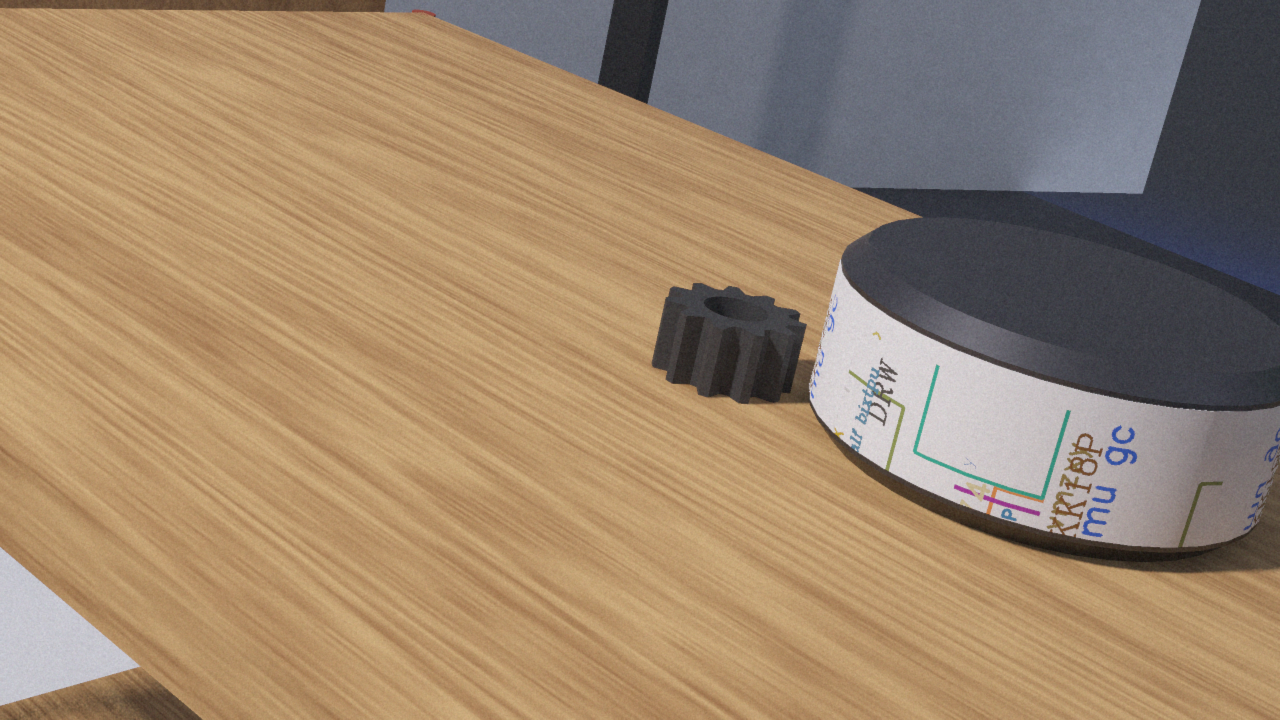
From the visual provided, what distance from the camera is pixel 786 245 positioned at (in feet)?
1.507

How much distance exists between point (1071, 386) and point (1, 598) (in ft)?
1.704

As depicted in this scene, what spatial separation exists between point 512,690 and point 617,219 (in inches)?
8.81

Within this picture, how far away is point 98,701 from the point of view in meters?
0.632

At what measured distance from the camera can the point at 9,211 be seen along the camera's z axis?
0.371 m

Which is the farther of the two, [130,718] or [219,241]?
[130,718]

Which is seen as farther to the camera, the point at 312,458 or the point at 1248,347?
the point at 1248,347

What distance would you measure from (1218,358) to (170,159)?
23.4 centimetres

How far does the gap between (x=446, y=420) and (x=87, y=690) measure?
1.209 feet

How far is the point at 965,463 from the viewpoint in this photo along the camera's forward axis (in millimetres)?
313

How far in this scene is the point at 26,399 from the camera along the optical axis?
29.3 centimetres

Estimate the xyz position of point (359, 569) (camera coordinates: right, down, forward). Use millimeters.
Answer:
(-39, 29, 263)

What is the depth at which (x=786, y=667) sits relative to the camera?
261 millimetres

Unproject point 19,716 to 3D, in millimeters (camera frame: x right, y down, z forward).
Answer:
(-202, 116, 616)

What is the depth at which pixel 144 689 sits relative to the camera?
0.645 metres

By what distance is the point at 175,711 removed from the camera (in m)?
0.636

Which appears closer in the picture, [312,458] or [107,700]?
[312,458]
